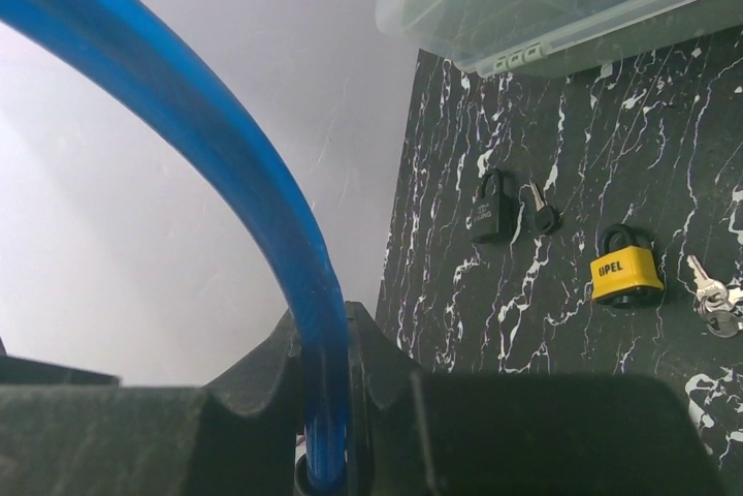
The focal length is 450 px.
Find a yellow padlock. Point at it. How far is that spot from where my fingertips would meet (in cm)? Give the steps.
Where the fingertips would meet: pixel (310, 305), depth ~ 14.9 cm
Yellow padlock: pixel (630, 286), depth ~ 34.1 cm
Forward = object depth - fingertip depth = 34.1 - 14.9 = 19.2 cm
Right of the fingertips ~ 23.5 cm
Down from the fingertips ~ 0.9 cm
Straight-line distance = sqrt(forward**2 + right**2 + down**2) = sqrt(19.2**2 + 23.5**2 + 0.9**2) = 30.4 cm
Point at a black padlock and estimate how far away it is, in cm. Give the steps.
Pixel: (492, 226)
Opposite edges: (475, 206), (512, 206)
Span in pixels = 512 - 475 = 37 px
Real span ~ 4.4 cm
Distance = focal length * real span / span in pixels = 450 * 4.4 / 37 = 53.5 cm
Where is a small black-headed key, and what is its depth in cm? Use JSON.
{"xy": [547, 219], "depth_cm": 46.0}
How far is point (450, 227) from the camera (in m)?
0.642
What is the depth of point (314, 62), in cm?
79.9
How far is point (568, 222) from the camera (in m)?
0.440
